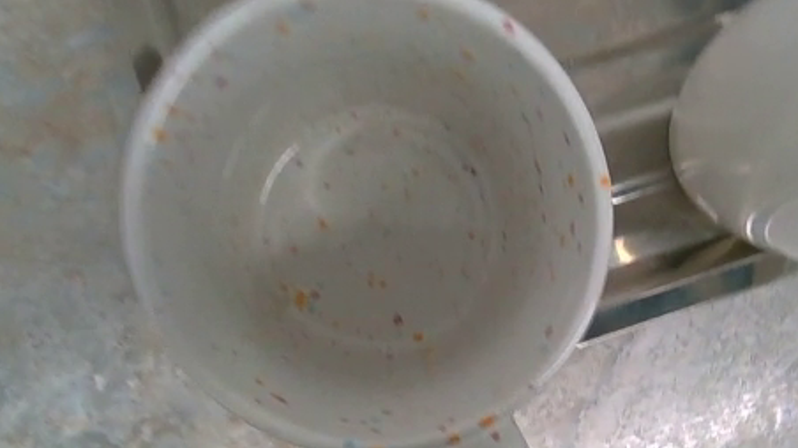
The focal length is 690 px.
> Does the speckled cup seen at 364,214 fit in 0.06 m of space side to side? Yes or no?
No
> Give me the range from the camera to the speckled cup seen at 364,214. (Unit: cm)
Maybe 21.9 cm.
